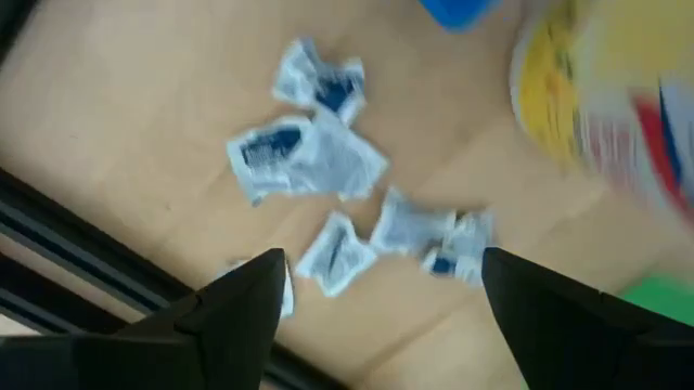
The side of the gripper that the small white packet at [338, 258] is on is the left.
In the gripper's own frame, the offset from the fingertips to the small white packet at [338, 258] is 1.7 cm left, 5.6 cm down and 10.0 cm forward.
